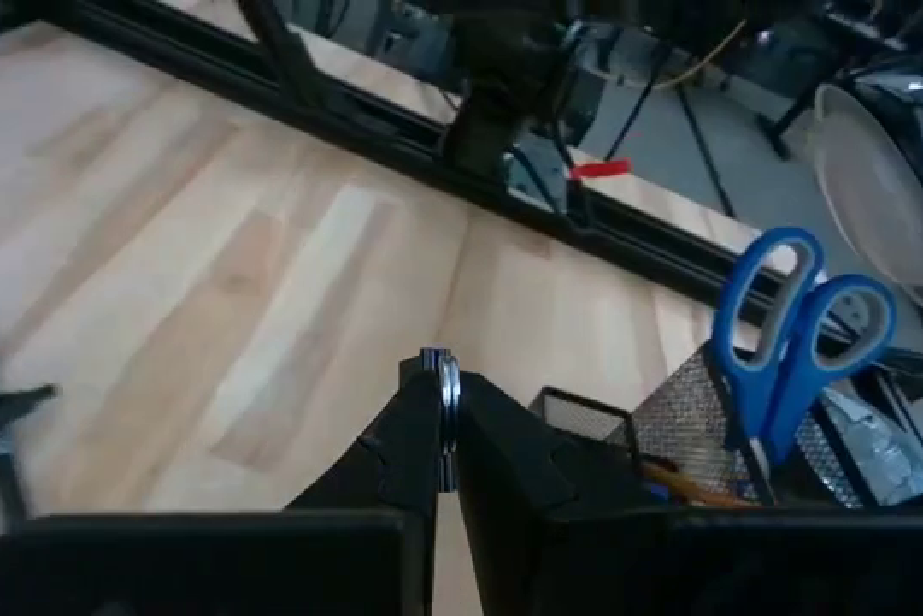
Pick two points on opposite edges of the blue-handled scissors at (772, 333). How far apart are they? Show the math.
Physical span ≈ 6.2 cm
Edges: (724, 289), (828, 383)
Span in the image = √((828 − 724)² + (383 − 289)²) = 140 px
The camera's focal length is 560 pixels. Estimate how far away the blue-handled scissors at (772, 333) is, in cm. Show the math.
Distance from the camera = focal length × physical span ÷ span in the image = 560 × 6.2 ÷ 140 = 24.8 cm
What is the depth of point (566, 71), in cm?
37.0
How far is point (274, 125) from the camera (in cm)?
44.0
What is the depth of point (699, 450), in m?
0.245
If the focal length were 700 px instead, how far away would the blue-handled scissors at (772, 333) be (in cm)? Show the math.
Distance from the camera = focal length × physical span ÷ span in the image = 700 × 6.2 ÷ 140 = 31.0 cm
